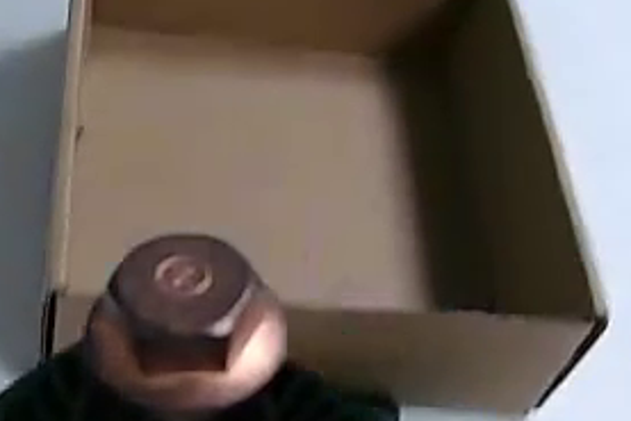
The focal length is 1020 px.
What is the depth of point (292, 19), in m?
0.386
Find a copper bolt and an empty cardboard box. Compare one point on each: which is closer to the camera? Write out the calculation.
Copper bolt: at (183, 337), depth ~ 11.2 cm
Empty cardboard box: at (515, 178), depth ~ 33.4 cm
Depths: 11.2 < 33.4
Closer to the camera: copper bolt
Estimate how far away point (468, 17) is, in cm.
38.4
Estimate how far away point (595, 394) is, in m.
0.328
